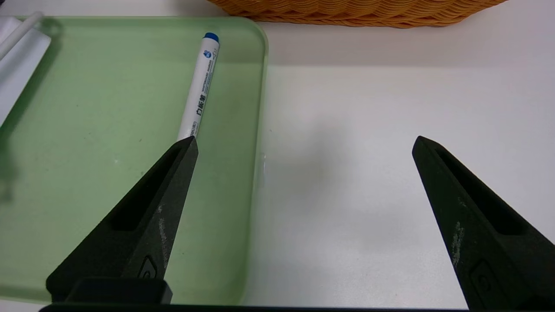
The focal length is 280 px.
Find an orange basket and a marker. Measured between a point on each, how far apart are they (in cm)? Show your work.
Orange basket: at (393, 13), depth ≈ 24.3 cm
Marker: at (195, 103), depth ≈ 25.5 cm
Gap across the image ≈ 19.0 cm
Depth gap = 25.5 - 24.3 = 1.2 cm
Distance = √(gap across the image² + depth gap²) = √(19.0² + 1.2²) = 19.0 cm
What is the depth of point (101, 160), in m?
0.268
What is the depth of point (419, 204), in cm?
23.6
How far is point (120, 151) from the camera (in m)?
0.269
